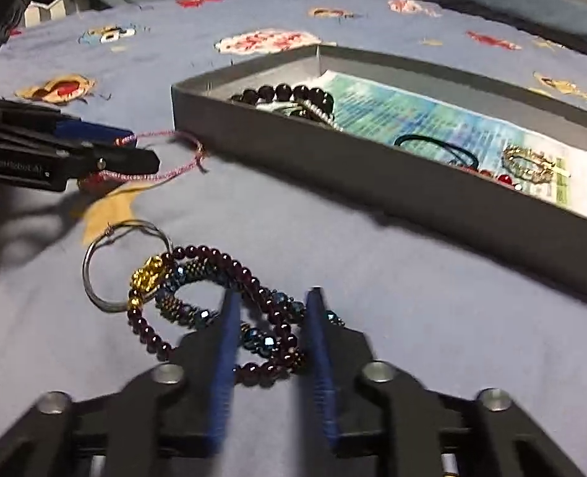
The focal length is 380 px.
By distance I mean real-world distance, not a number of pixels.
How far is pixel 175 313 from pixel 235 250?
40 millimetres

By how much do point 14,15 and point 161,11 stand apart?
609 millimetres

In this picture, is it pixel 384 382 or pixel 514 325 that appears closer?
pixel 384 382

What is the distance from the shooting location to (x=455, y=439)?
68mm

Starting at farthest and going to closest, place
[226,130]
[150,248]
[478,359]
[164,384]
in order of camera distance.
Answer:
[226,130], [150,248], [478,359], [164,384]

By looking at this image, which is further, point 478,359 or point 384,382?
point 478,359

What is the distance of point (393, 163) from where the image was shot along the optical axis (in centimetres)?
16.2

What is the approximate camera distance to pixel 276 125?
19.0cm

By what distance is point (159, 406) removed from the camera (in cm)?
6.9

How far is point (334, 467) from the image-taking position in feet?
0.320

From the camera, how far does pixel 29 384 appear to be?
0.118 m

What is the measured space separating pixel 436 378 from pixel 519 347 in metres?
0.037

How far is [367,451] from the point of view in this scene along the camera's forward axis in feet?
0.225

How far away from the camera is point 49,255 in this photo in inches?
6.49

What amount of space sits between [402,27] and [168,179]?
621 mm

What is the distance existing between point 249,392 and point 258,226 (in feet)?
0.264

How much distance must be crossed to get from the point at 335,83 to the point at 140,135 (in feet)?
0.618

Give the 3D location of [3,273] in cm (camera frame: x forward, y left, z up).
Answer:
(15.7, 15.1, -2.1)

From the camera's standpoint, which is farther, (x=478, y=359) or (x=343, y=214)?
(x=343, y=214)

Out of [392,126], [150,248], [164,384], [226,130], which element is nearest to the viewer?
[164,384]

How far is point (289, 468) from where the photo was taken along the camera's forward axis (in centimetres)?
9.8

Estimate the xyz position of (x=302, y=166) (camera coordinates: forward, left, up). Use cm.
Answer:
(19.5, -0.5, 3.7)

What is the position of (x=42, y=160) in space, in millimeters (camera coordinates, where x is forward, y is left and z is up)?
(145, 115, 34)
